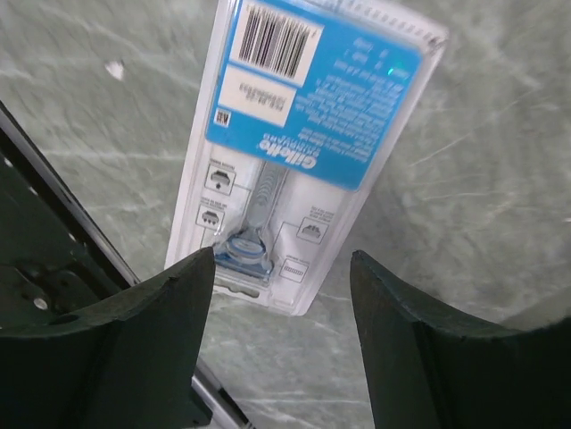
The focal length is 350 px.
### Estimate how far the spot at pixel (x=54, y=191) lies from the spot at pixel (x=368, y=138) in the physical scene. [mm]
That's roughly 196 millimeters.

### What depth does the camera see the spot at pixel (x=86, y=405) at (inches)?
Depth: 2.5 inches.

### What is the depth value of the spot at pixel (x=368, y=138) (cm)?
Estimated at 16.3 centimeters.

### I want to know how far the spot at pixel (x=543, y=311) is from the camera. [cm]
Somewhere near 23.7 centimeters.

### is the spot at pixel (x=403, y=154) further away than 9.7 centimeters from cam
Yes.

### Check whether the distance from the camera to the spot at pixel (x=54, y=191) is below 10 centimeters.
No.

